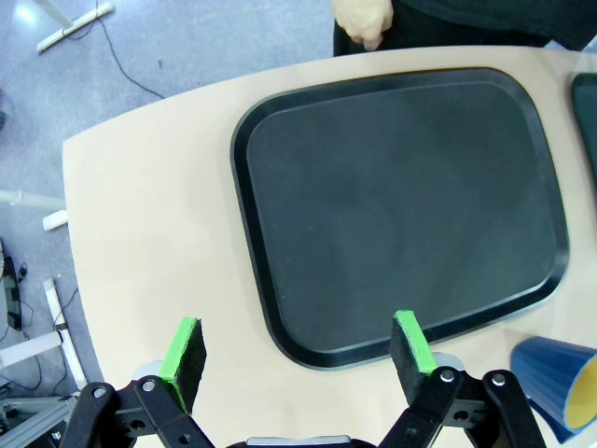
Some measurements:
Does the spot at (216,42) appear closer to the camera than the spot at (340,161) in this picture? Answer: no
Does the spot at (67,233) appear closer to the camera than the spot at (88,208) in this picture? Answer: no
What distance separates the spot at (340,161) from the spot at (88,208)? Roughly is fine. Answer: 27 centimetres
Give me the depth of the spot at (425,276). Roughly is fine. Answer: 31 centimetres
Where along the depth axis is the spot at (541,41), counting from the camera? Roughly is fine. Answer: 34 centimetres
depth from camera for the spot at (283,135)
Roughly is fine. Answer: 32 centimetres
Report the point-to-point distance between the spot at (541,41) and the spot at (283,135). Roughly is fine. Answer: 41 centimetres
